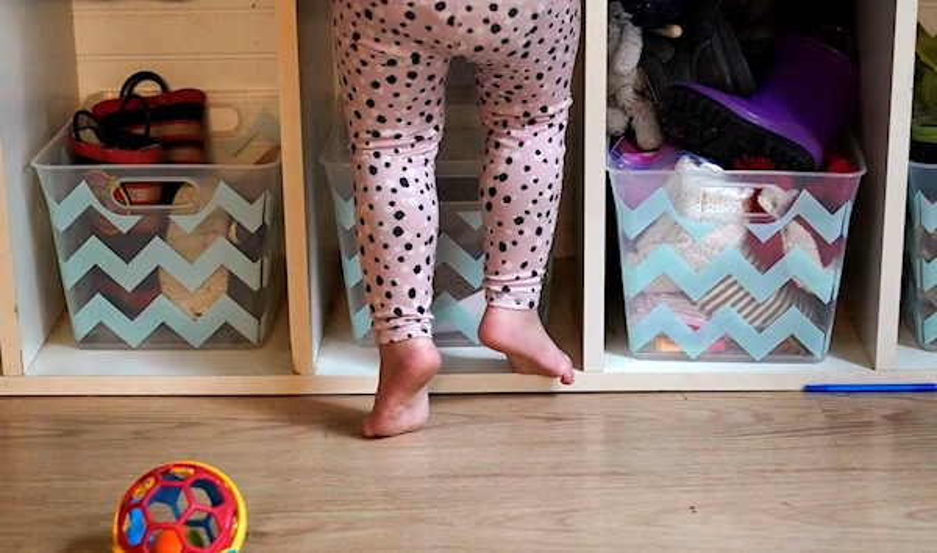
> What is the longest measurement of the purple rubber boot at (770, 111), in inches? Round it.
8 in, roughly.
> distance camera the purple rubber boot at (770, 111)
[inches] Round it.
Approximately 88 in.
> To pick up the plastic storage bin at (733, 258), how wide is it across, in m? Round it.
I'd say 0.24 m.
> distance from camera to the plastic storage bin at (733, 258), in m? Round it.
Depth: 2.24 m.
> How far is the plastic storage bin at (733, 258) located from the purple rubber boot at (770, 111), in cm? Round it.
Around 17 cm.
